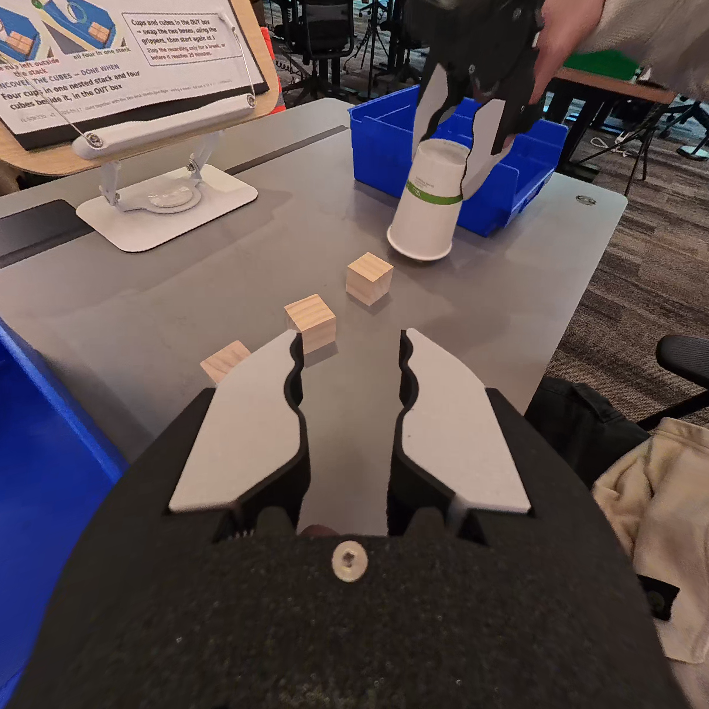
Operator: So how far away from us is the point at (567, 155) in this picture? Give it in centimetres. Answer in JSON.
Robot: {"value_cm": 223.7}
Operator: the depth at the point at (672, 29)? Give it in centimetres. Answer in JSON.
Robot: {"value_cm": 24.1}
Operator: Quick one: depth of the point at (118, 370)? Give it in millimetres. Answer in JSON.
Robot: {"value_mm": 292}
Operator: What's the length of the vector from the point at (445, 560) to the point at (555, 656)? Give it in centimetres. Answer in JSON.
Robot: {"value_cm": 1.6}
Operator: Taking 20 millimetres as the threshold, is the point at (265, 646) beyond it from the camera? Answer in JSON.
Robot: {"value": true}
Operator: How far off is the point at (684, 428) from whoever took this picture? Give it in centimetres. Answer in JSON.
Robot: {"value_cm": 37.0}
